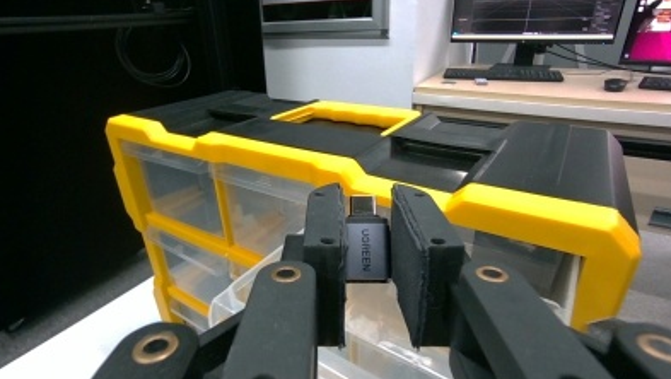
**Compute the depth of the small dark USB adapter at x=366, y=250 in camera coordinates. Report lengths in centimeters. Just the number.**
9.5

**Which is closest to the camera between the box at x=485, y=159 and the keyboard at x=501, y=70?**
box

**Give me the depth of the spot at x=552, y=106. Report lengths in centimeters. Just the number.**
114.5

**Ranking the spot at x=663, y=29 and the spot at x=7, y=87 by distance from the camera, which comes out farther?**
spot at x=663, y=29

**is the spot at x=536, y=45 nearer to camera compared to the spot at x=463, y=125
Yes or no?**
no

